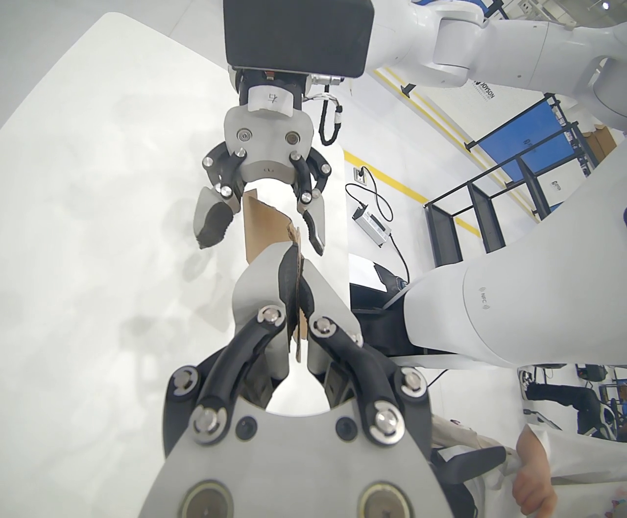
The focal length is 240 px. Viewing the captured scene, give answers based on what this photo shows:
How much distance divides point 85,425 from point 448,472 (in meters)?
0.644

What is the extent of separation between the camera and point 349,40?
9.8 cm

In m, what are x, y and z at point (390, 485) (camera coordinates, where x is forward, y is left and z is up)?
(0.047, -0.019, -0.047)

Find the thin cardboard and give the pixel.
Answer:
(262, 223)

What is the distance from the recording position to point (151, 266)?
0.314m

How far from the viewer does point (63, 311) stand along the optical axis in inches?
9.76

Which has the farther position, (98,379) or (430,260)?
(430,260)

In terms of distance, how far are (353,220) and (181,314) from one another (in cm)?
137.3

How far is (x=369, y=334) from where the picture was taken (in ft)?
2.809

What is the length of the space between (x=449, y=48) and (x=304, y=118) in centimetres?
28.7

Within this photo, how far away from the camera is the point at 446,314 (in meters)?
0.461

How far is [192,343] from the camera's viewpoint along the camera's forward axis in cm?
31.2

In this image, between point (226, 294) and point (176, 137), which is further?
point (176, 137)

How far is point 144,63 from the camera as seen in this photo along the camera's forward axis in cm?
40.1

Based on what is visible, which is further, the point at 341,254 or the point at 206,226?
the point at 341,254

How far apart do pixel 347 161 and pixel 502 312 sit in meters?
1.570

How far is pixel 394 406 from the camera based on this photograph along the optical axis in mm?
61

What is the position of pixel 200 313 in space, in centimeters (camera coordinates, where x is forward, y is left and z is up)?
(33.0, 14.1, -7.1)
